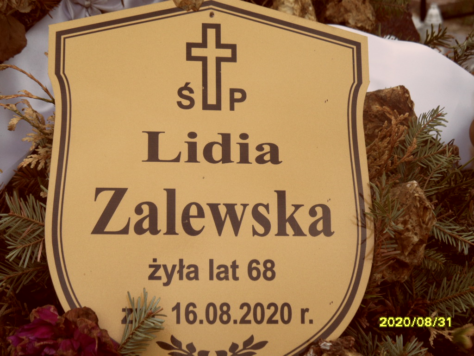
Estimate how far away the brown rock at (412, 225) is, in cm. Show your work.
Edge pixels: (414, 180), (404, 281)
True span: about 7.1 cm
Span in the image = sqrt((414 - 404)^2 + (281 - 180)^2) = 101 px
Focal length: about 1100 px
Depth = focal length * true span / span in the image = 1100 * 7.1 / 101 = 77.3 cm
